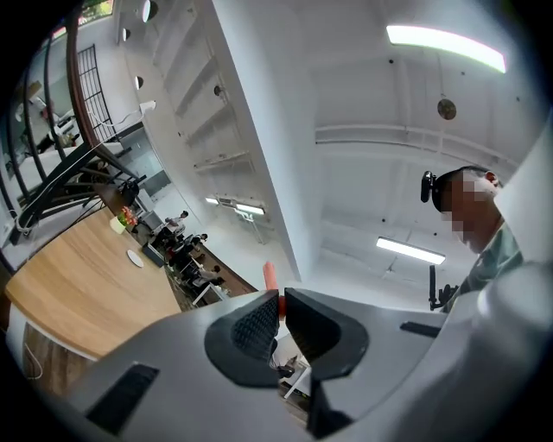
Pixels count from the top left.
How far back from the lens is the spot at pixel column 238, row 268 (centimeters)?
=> 400 cm
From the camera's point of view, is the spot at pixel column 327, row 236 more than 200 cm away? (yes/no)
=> yes
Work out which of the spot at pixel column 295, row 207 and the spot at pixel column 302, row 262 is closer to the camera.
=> the spot at pixel column 295, row 207
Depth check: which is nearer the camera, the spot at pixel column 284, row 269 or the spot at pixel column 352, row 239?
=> the spot at pixel column 352, row 239
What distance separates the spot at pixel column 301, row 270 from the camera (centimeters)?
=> 264 cm
